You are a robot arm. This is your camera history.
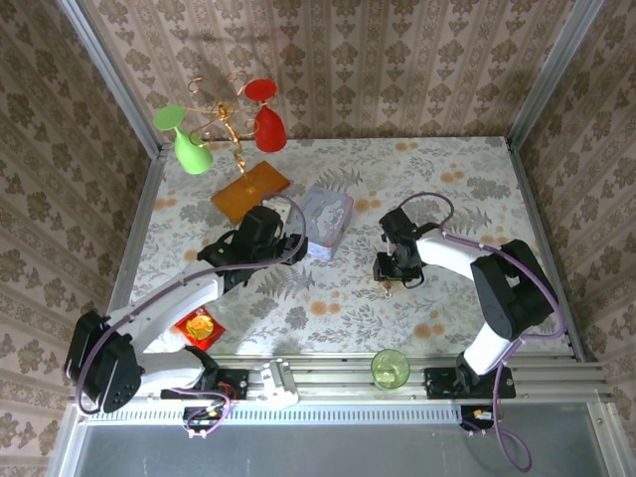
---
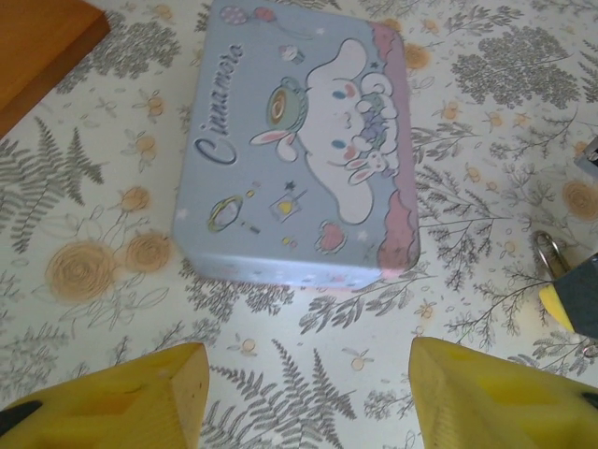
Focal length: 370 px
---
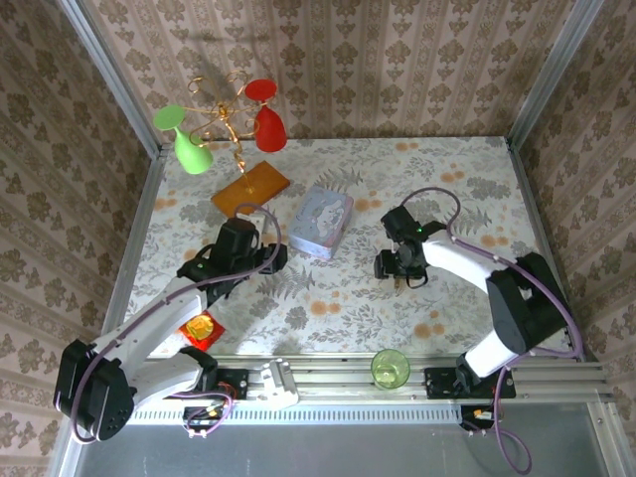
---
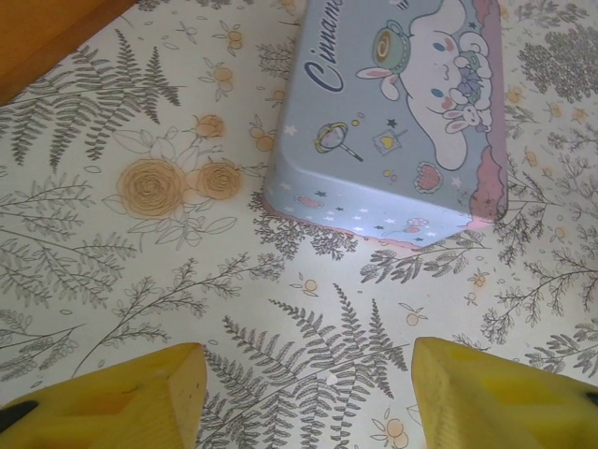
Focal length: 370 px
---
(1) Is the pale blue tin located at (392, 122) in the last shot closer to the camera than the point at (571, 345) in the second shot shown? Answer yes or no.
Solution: yes
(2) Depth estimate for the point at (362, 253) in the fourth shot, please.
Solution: 24.9 cm
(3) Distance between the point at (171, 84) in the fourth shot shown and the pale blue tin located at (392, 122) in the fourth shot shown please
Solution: 15.5 cm
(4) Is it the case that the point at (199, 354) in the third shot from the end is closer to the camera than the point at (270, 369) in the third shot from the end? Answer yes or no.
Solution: yes
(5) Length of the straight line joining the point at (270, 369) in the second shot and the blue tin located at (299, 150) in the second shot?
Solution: 13.8 cm
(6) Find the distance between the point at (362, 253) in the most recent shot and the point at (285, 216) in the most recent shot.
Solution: 5.8 cm
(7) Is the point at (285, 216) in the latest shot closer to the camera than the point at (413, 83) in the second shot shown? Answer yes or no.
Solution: yes
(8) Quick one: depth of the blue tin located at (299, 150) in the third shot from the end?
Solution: 20.2 cm
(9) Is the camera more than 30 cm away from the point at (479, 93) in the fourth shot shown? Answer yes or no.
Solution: no
